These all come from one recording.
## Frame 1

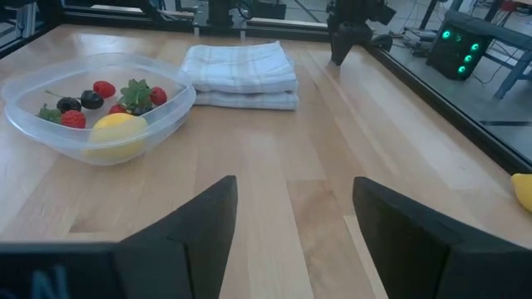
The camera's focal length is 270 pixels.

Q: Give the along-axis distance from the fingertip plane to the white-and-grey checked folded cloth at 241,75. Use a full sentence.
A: Projected onto the approach axis, the distance from the fingertips to the white-and-grey checked folded cloth at 241,75 comes to 29.5cm.
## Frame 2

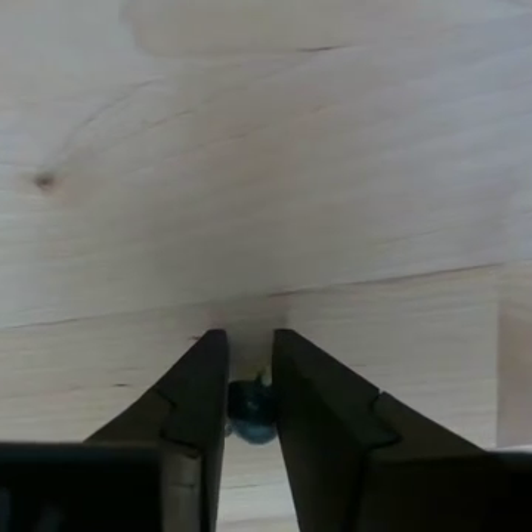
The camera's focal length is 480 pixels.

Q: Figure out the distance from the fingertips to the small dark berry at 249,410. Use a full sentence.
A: The gap between the jaw tips and the small dark berry at 249,410 is about 1.3cm.
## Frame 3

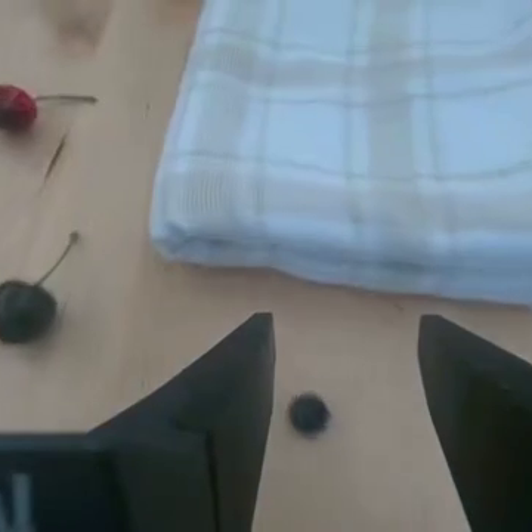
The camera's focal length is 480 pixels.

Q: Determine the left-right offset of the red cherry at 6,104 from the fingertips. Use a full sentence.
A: To be in line with the red cherry at 6,104, the fingertips should slide 14.2cm to the left.
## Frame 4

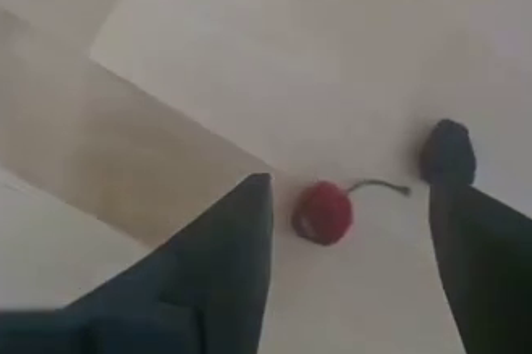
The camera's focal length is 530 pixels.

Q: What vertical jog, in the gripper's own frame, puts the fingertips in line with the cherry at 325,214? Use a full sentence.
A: From the hand camera's perspective, the cherry at 325,214 is offset from the gripper centerline by 4.9cm down.
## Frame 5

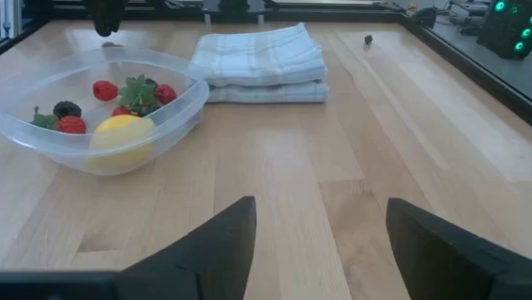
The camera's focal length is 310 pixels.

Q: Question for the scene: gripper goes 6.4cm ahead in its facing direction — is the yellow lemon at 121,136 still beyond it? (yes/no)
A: Yes
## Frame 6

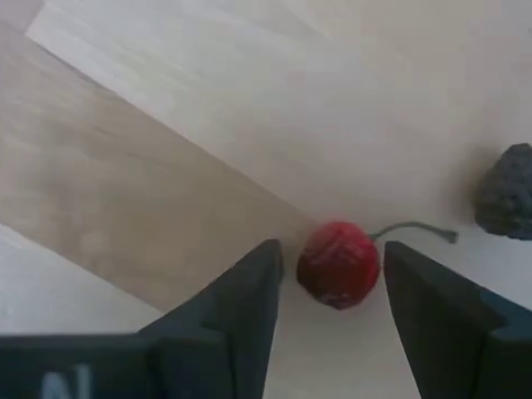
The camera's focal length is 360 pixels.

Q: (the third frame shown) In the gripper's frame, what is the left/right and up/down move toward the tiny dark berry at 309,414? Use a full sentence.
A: In the wrist camera view, aligning the jaws with the tiny dark berry at 309,414 takes a move of 0.5cm to the left and 6.0cm down.
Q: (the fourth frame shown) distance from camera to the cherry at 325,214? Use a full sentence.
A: The cherry at 325,214 lies at roughly 19.9cm from the camera.
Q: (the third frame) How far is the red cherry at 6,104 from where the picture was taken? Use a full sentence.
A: The estimated depth of the red cherry at 6,104 from the camera is 21.9cm.
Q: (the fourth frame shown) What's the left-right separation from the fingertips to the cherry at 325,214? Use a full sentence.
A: To be in line with the cherry at 325,214, the fingertips should slide 0.6cm to the left.
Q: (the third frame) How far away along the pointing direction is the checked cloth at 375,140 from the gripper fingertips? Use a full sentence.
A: Along where the gripper points, the separation between its tips and the checked cloth at 375,140 is 10.9cm.
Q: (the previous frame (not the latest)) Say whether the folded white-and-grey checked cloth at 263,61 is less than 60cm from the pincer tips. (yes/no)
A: Yes
